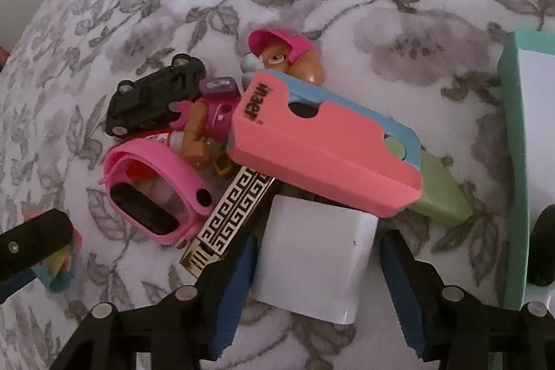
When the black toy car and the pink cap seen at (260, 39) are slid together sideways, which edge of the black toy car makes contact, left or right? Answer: right
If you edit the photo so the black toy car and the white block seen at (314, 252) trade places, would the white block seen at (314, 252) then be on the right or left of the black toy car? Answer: left
